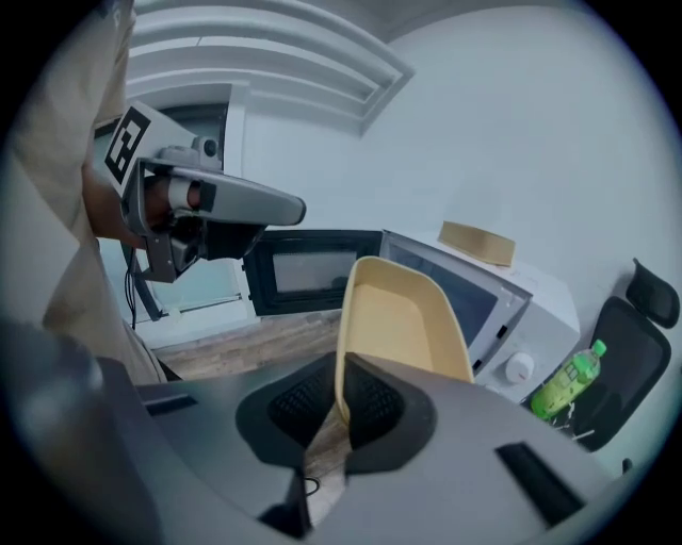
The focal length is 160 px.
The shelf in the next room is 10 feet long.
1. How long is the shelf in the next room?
The shelf in the next room is 10 feet long.
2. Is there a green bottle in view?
Yes, on the right.
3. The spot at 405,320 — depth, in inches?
7.3
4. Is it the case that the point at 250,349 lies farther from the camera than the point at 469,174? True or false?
true
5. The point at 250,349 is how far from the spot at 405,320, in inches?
49.3
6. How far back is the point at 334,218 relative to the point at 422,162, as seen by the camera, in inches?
20.9
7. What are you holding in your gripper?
A pale yellow, tray-like container.
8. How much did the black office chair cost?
Can't tell from the photo.
